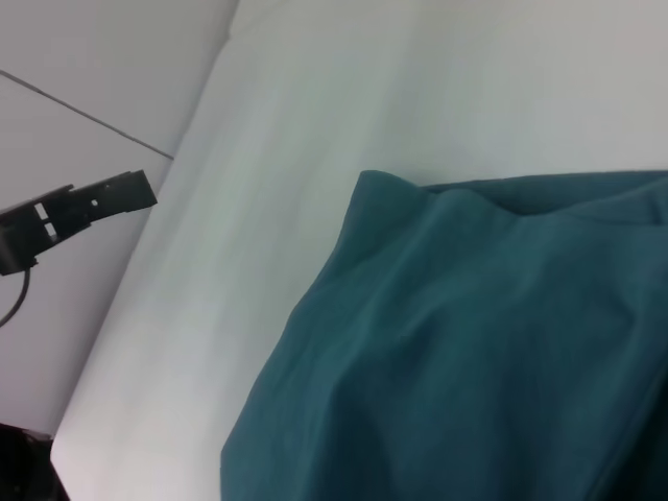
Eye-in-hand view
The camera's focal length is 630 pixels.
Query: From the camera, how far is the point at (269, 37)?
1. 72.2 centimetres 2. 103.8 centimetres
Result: 1
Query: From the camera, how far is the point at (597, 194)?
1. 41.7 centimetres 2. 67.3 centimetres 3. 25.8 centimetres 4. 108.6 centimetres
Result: 3
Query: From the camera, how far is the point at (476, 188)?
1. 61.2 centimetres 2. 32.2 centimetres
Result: 2
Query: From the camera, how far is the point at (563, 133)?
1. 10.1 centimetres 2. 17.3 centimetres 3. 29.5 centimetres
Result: 3
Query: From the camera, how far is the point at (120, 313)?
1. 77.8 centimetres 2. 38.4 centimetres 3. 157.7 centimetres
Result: 1
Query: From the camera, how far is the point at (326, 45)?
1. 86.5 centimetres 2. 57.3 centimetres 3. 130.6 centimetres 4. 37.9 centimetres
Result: 2
